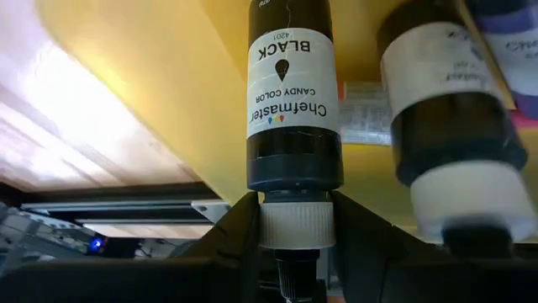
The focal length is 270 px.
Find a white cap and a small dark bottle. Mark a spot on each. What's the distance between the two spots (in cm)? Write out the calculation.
White cap: at (469, 193), depth ≈ 7.3 cm
Small dark bottle: at (294, 146), depth ≈ 8.4 cm
Difference in the image plane ≈ 4.8 cm
Depth difference = 8.4 - 7.3 = 1.1 cm
Distance = √(difference in the image plane² + depth difference²) = √(4.8² + 1.1²) = 4.9 cm
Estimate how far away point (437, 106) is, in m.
0.085
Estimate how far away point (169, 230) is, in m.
0.420
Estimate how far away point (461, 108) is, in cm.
8.1
